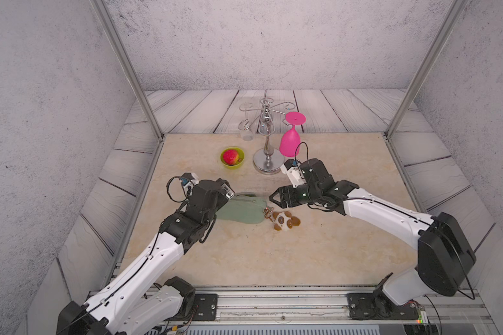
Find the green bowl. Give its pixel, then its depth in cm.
(241, 154), 109.9 cm
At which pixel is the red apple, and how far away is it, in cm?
(230, 156), 106.8 cm
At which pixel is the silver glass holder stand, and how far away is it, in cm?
(268, 161), 111.3 cm
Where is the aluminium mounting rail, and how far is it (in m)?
(294, 310), 0.748 m
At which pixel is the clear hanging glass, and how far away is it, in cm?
(247, 132), 106.3 cm
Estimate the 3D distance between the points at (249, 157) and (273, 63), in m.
0.428
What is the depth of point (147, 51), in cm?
94.3
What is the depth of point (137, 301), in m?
0.452
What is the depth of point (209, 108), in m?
1.150
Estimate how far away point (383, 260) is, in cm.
84.3
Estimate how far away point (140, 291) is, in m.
0.452
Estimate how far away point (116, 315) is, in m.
0.408
